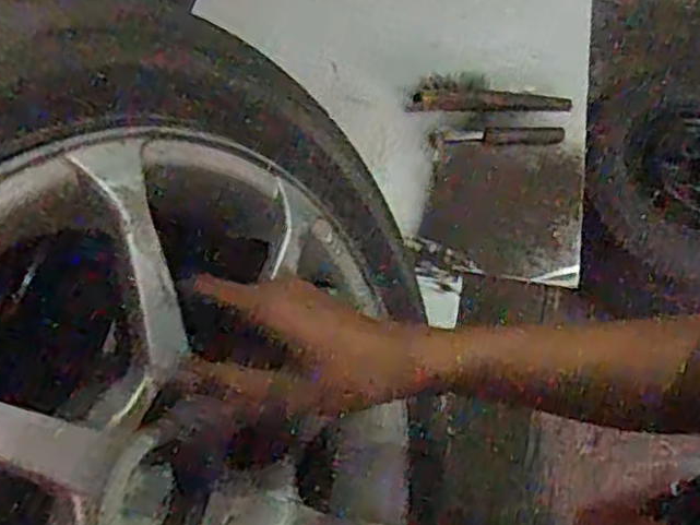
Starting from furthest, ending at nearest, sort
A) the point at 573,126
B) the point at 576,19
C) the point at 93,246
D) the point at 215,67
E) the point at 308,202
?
the point at 576,19 > the point at 573,126 > the point at 308,202 > the point at 215,67 > the point at 93,246

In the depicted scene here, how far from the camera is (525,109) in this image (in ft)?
2.892

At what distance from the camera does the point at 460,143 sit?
88.0 centimetres

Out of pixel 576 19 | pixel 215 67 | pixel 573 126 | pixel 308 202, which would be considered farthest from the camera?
pixel 576 19

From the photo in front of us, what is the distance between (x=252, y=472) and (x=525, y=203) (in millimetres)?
512

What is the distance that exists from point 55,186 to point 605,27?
450mm

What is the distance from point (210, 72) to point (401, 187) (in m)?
0.429

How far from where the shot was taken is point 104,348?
390 mm

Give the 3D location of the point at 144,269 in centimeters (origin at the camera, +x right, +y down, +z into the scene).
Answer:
(-10.3, 0.2, 39.7)

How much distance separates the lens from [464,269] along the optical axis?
2.709 ft

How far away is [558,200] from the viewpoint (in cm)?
85.7

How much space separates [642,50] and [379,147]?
368 mm

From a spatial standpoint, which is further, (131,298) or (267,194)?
(267,194)

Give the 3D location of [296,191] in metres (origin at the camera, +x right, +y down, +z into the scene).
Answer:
(-0.035, -0.050, 0.507)

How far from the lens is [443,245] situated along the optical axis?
0.832 m

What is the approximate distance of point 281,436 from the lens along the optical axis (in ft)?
1.595

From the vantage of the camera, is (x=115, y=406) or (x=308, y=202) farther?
(x=308, y=202)

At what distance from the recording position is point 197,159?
0.441 metres

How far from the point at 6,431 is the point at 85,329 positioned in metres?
0.066

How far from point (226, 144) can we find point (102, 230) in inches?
4.13

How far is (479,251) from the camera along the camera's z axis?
2.739 ft

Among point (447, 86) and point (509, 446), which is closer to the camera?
point (509, 446)

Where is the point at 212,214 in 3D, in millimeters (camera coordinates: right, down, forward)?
(-80, -30, 455)
